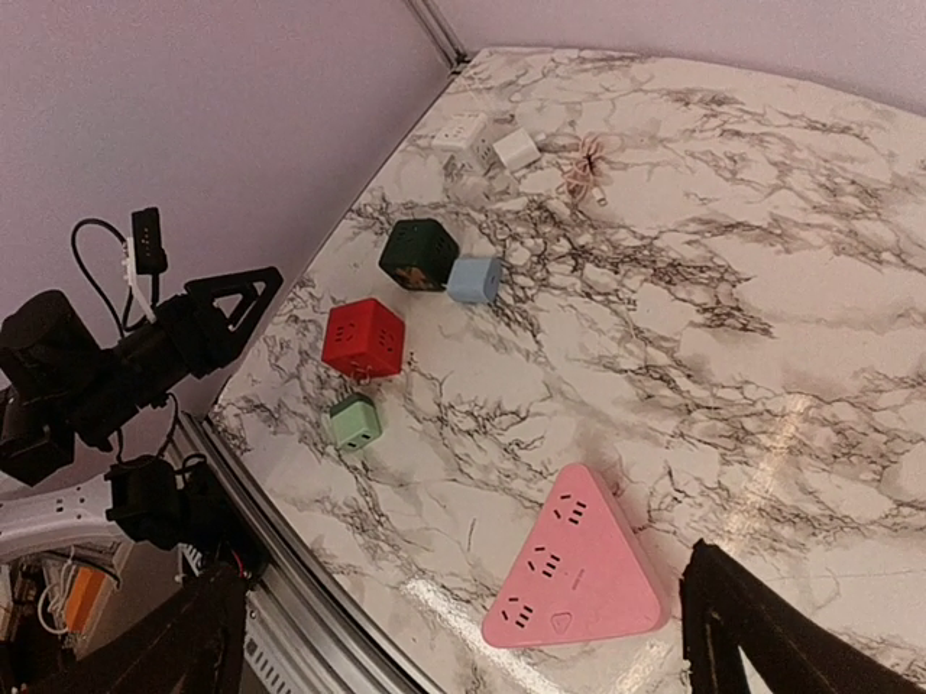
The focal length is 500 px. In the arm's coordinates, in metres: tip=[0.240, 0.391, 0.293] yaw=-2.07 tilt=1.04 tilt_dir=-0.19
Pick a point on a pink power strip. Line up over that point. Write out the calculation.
Pink power strip: at (580, 584)
Going straight down, the gripper lands at: (629, 586)
Gap right in the picture ≈ -0.034 m
Gap up in the picture ≈ 0.006 m
Picture right, in the arm's axes = (cos(yaw), sin(yaw)) = (cos(-2.07), sin(-2.07)) = (-0.479, -0.878)
Picture up, in the arm's axes = (-sin(yaw), cos(yaw)) = (0.878, -0.479)
Move = gap right · picture right + gap up · picture up = -0.034 · (-0.479, -0.878) + 0.006 · (0.878, -0.479) = (0.022, 0.027) m
Target = tip + move = (0.240, 0.391) + (0.022, 0.027) = (0.262, 0.418) m
Length of the move = √(0.022² + 0.027²) = 0.035 m
Lined up already (within 0.02 m)? 0.035 ≥ 0.02, so no
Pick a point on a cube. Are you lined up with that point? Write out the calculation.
Cube: at (365, 336)
Going straight down, the gripper lands at: (629, 586)
Gap right in the picture ≈ -0.208 m
Gap up in the picture ≈ 0.235 m
Picture right, in the arm's axes = (cos(yaw), sin(yaw)) = (cos(-2.07), sin(-2.07)) = (-0.479, -0.878)
Picture up, in the arm's axes = (-sin(yaw), cos(yaw)) = (0.878, -0.479)
Move = gap right · picture right + gap up · picture up = -0.208 · (-0.479, -0.878) + 0.235 · (0.878, -0.479) = (0.306, 0.070) m
Target = tip + move = (0.240, 0.391) + (0.306, 0.070) = (0.546, 0.461) m
Length of the move = √(0.306² + 0.070²) = 0.314 m
Lined up (within 0.02 m)? 0.314 ≥ 0.02, so no
